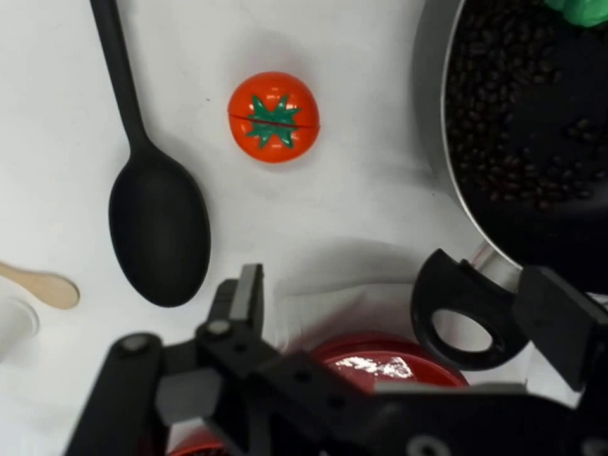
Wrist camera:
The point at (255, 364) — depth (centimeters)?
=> about 10.1 centimeters
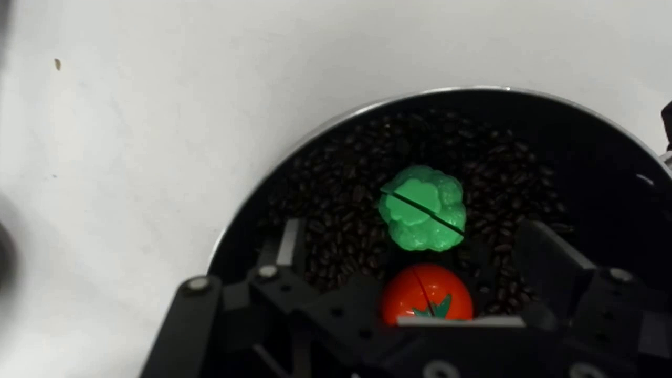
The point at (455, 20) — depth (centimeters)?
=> about 25.2 centimeters
